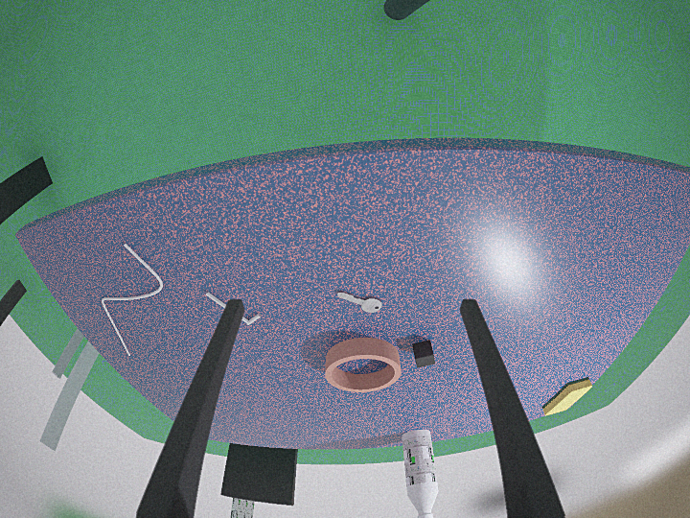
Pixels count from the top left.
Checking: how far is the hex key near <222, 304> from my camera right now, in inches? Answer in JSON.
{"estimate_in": 11.3}

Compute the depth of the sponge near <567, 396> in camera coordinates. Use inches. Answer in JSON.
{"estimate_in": 17.4}

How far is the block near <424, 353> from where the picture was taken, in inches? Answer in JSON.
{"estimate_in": 12.4}

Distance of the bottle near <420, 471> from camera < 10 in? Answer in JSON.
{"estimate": false}

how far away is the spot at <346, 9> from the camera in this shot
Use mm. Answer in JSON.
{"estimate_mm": 715}

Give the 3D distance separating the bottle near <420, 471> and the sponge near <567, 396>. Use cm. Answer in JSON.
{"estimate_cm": 34.5}

